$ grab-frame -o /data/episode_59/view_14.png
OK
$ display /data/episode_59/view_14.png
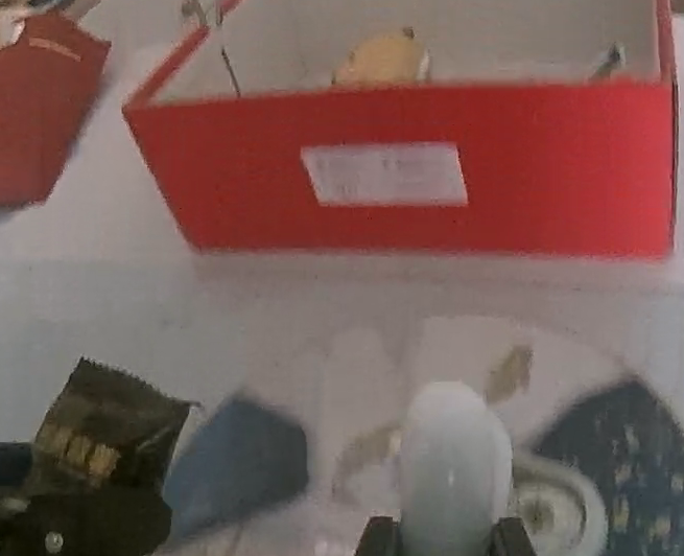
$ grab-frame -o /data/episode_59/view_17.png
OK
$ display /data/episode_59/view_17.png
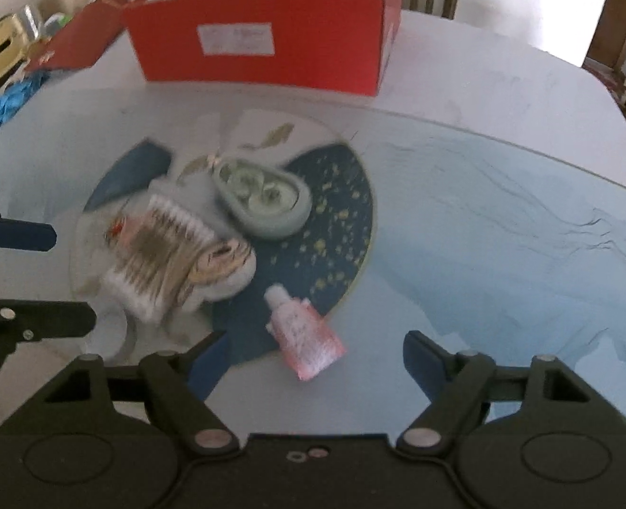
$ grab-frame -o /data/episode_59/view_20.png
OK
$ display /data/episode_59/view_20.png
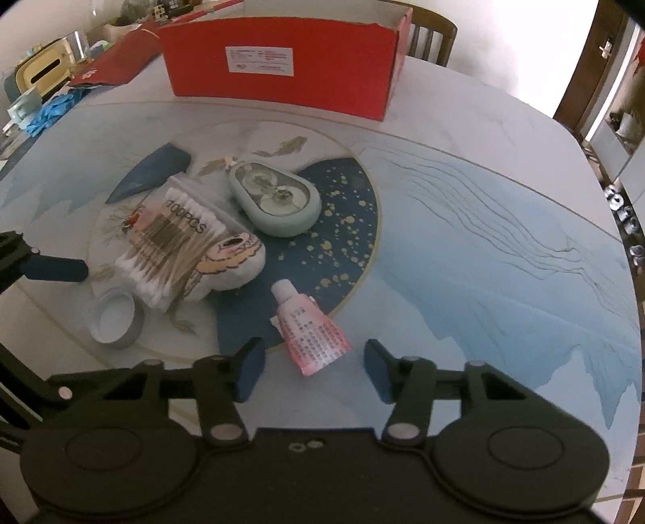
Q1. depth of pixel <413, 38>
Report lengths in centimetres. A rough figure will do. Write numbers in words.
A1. eighty-one centimetres

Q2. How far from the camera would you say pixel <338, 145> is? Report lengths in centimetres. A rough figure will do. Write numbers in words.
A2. twenty-six centimetres

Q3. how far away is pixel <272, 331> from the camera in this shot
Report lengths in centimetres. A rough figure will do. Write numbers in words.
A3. seventeen centimetres

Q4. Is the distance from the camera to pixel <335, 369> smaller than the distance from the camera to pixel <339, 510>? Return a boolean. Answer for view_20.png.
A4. false

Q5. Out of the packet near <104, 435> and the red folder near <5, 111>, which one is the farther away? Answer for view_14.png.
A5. the red folder

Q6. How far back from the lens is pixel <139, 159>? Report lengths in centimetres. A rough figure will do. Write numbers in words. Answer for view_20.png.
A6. twenty-five centimetres

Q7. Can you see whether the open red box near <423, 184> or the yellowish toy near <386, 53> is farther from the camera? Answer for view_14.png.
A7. the yellowish toy

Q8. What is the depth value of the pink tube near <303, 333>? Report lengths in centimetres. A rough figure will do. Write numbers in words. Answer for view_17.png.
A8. seventeen centimetres

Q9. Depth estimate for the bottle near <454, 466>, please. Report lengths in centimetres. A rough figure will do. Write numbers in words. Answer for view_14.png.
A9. thirteen centimetres

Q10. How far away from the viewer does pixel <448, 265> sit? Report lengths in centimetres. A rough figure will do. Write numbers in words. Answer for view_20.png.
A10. twenty centimetres

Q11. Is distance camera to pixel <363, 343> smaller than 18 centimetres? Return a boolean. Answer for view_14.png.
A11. false

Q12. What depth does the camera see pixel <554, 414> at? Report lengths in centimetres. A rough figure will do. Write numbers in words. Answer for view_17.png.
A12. six centimetres

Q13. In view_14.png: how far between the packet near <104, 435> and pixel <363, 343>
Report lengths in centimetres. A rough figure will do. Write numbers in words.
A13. nineteen centimetres

